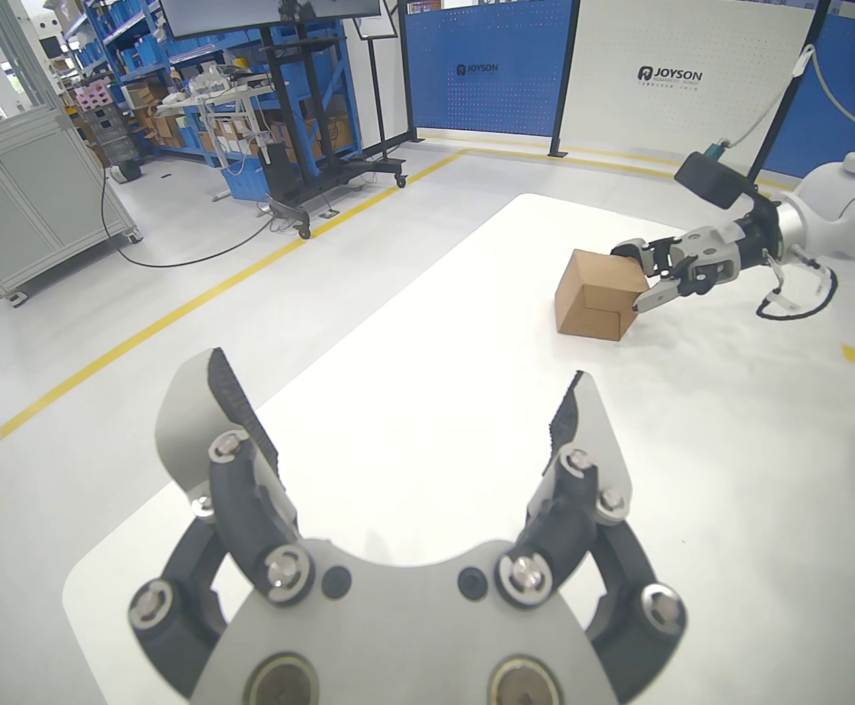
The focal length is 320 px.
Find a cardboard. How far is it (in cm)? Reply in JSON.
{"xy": [598, 290], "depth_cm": 36.8}
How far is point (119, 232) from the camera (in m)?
2.24
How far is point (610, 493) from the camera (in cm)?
7.8
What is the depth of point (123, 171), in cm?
341.5
